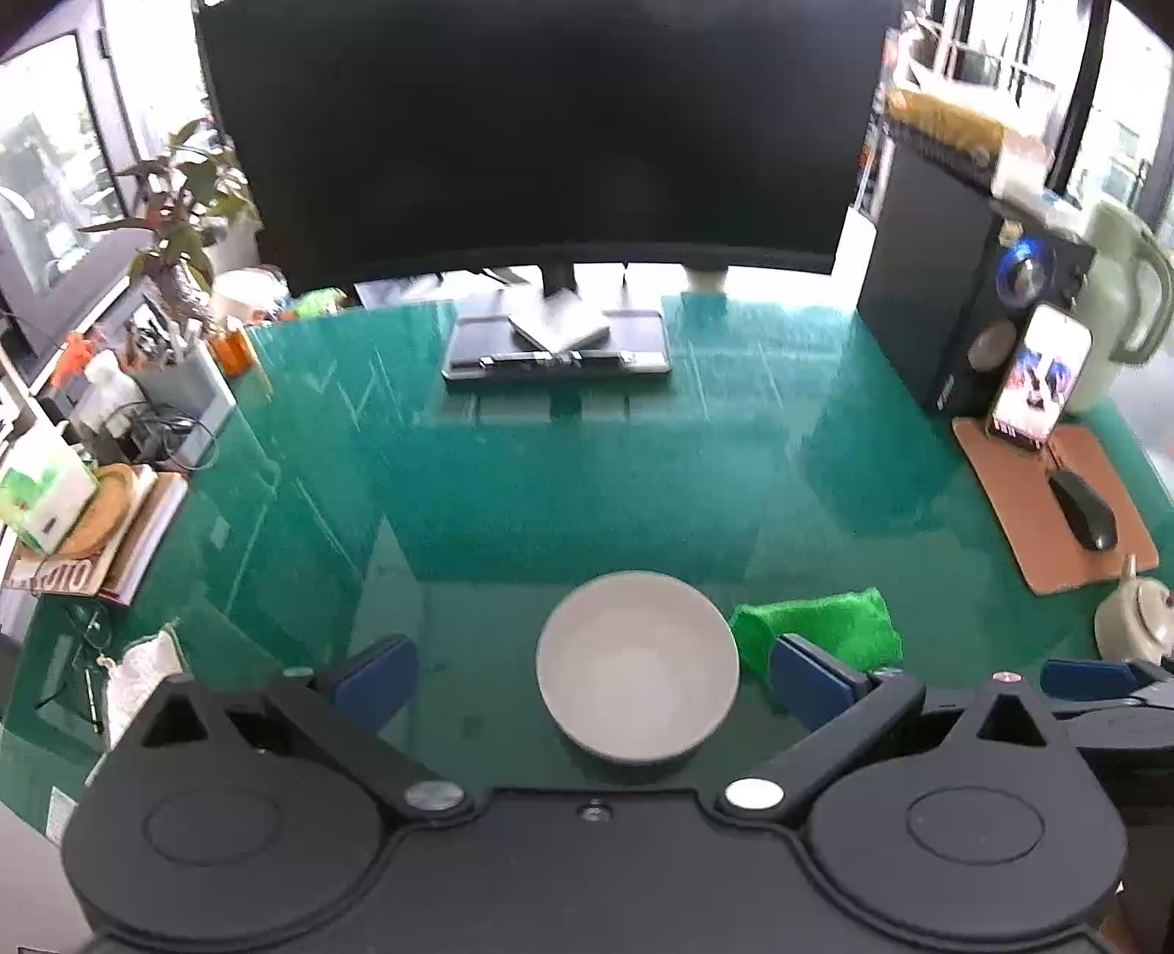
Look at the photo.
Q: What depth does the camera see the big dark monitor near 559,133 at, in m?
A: The camera is 0.345 metres from the big dark monitor near 559,133.
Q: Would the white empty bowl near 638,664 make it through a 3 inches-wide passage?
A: No.
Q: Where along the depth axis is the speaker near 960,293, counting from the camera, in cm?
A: About 38.5 centimetres.
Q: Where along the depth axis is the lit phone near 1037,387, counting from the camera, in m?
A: It's about 0.393 metres away.
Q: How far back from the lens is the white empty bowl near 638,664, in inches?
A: The white empty bowl near 638,664 sits about 12.0 inches away.
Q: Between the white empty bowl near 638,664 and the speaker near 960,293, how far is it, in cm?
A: I get 42.3 centimetres.
